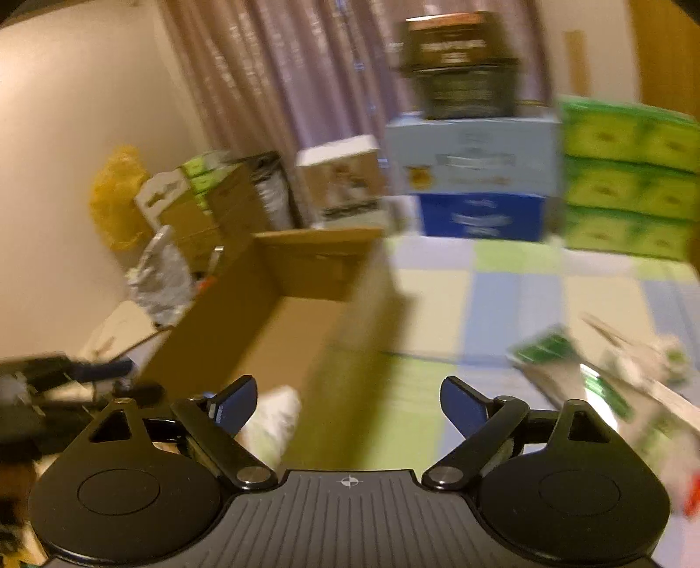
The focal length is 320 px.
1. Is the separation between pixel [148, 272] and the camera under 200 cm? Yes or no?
Yes
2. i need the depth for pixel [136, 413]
About 7.1 cm
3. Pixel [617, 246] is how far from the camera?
About 40.7 cm
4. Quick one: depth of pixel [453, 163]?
About 46.8 cm
